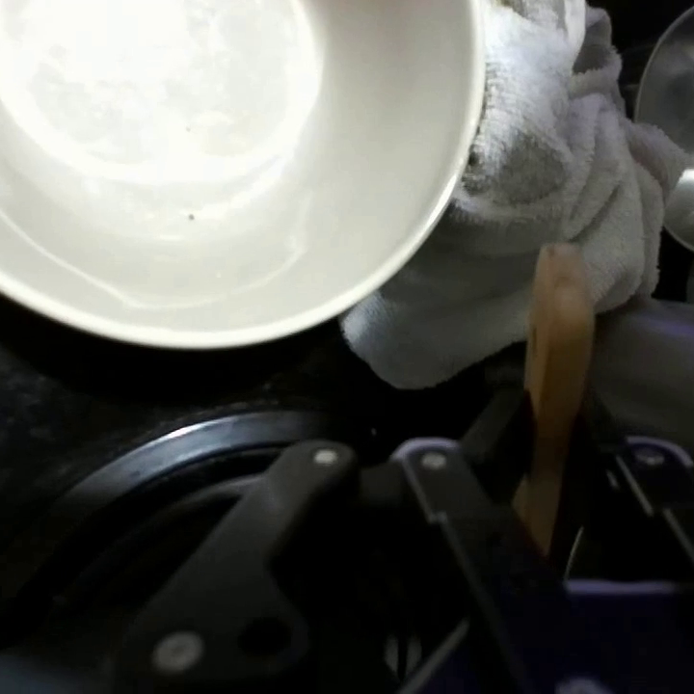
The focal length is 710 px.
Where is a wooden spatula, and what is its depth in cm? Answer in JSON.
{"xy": [560, 319], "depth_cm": 13.9}
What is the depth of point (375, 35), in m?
0.23
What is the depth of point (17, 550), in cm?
25.4
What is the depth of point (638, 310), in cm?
25.8
